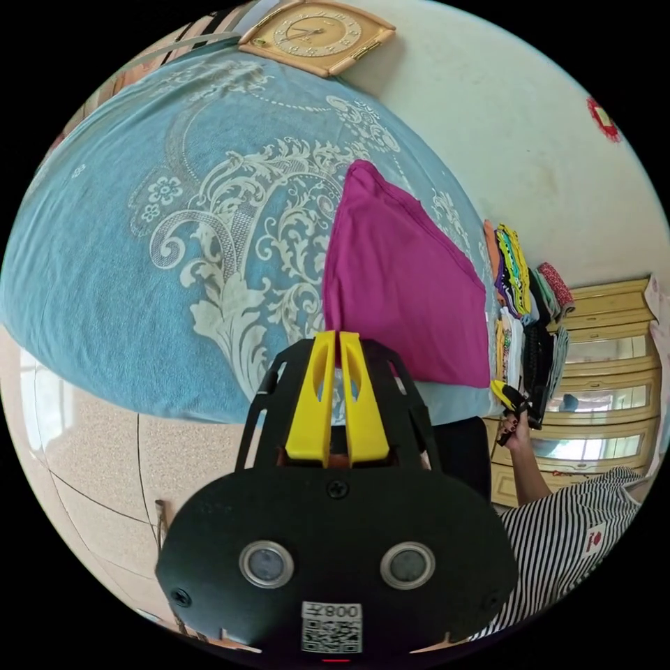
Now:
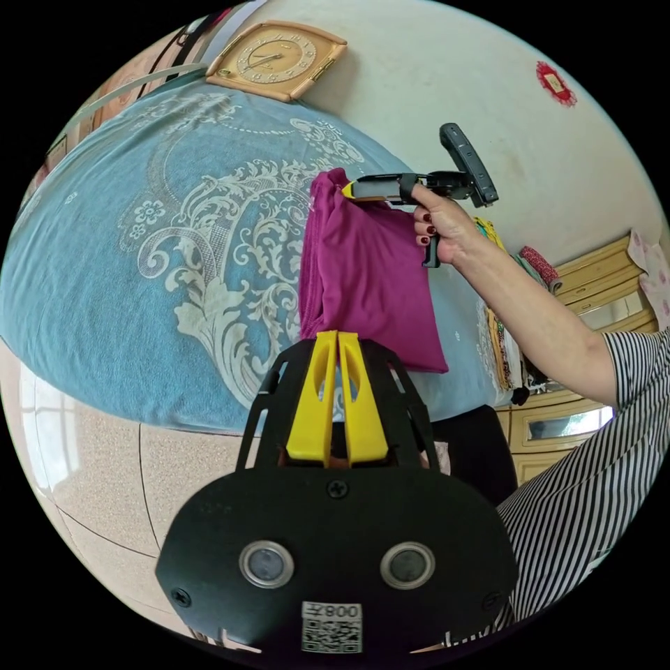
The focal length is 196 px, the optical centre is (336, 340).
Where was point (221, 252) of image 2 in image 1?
[243, 243]
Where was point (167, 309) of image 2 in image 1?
[182, 307]
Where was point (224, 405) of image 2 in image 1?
[238, 408]
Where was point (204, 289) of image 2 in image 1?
[223, 286]
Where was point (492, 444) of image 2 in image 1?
[477, 455]
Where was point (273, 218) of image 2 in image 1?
[301, 208]
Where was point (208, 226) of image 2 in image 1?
[230, 212]
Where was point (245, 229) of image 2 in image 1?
[270, 218]
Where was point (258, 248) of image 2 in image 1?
[283, 241]
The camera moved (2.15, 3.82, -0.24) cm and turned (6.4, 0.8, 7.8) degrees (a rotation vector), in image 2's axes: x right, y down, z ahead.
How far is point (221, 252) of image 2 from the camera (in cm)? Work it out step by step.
In image 1: (243, 243)
Lens distortion: too large to triangulate
Depth ≈ 21.4 cm
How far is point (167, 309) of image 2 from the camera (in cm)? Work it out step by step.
In image 1: (182, 307)
Lens distortion: too large to triangulate
Depth ≈ 15.9 cm
